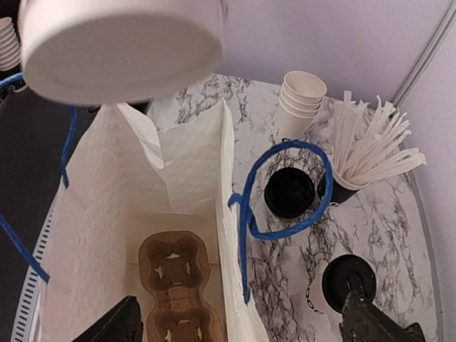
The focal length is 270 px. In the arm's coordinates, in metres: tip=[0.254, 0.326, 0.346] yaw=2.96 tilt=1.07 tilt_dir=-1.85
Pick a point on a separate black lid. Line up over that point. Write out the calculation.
Separate black lid: pixel (348, 273)
Where the gripper would land: (202, 333)
Gap right in the image ≈ 0.189 m
Gap up in the image ≈ 0.070 m
Image right, in the arm's axes = (cos(yaw), sin(yaw)) = (cos(2.96), sin(2.96)) = (-0.984, 0.181)
Image up, in the arm's axes = (-sin(yaw), cos(yaw)) = (-0.181, -0.984)
Move = gap right × image right + gap up × image up = 0.189 × (-0.984, 0.181) + 0.070 × (-0.181, -0.984) = (-0.199, -0.035) m
Goal = tip + move = (0.254, 0.326) + (-0.199, -0.035) = (0.055, 0.291) m
Distance to move = √((-0.199)² + (-0.035)²) = 0.202 m
Lined up before moving (within 0.02 m)? 0.202 ≥ 0.02, so no
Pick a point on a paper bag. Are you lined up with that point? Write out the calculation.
Paper bag: pixel (141, 182)
Where the gripper would land: (202, 333)
Gap right in the image ≈ -0.097 m
Gap up in the image ≈ 0.176 m
Image right, in the arm's axes = (cos(yaw), sin(yaw)) = (cos(2.96), sin(2.96)) = (-0.984, 0.181)
Image up, in the arm's axes = (-sin(yaw), cos(yaw)) = (-0.181, -0.984)
Move = gap right × image right + gap up × image up = -0.097 × (-0.984, 0.181) + 0.176 × (-0.181, -0.984) = (0.064, -0.191) m
Goal = tip + move = (0.254, 0.326) + (0.064, -0.191) = (0.318, 0.135) m
Distance to move = √(0.064² + (-0.191)²) = 0.201 m
Lined up (within 0.02 m)? 0.201 ≥ 0.02, so no
